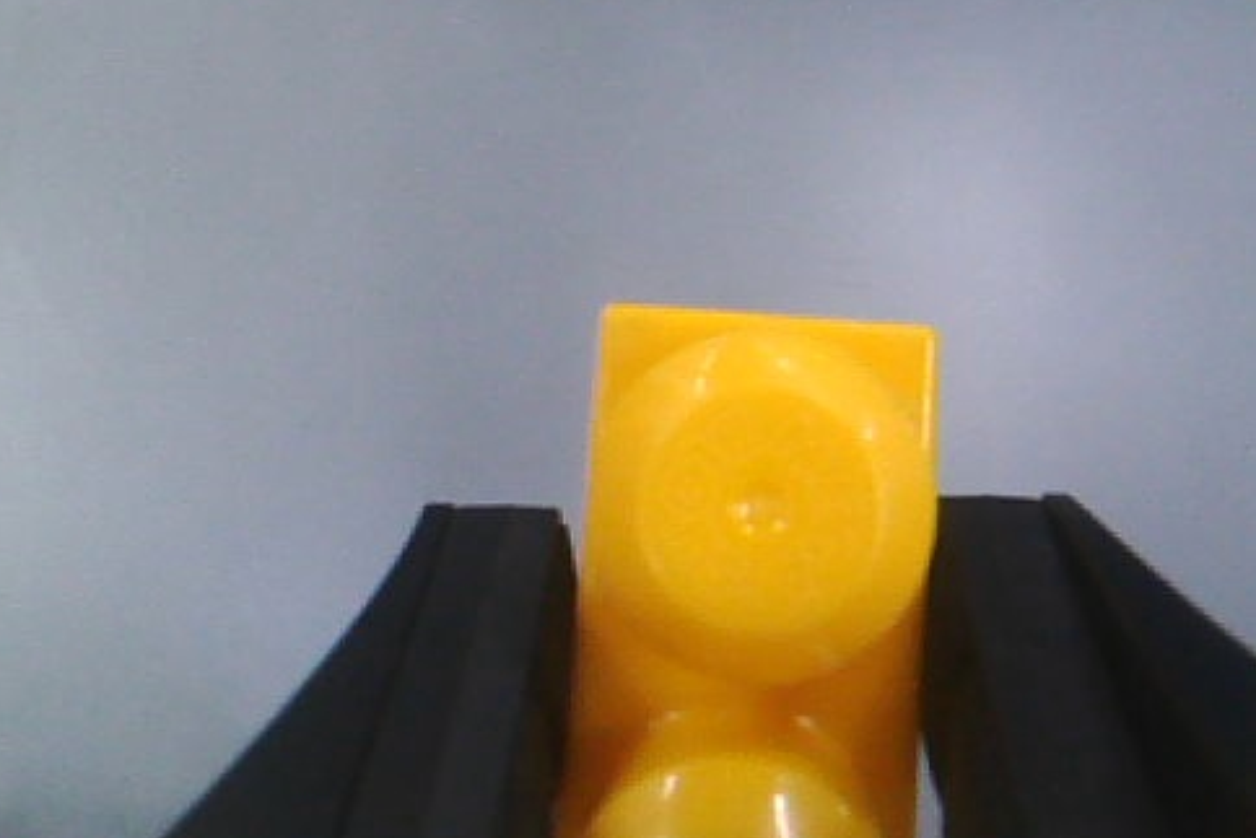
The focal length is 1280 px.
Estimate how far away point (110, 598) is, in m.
1.016
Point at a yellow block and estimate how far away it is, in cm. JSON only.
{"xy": [761, 509], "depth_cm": 10.1}
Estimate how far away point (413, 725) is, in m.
0.093
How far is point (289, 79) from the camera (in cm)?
122.4
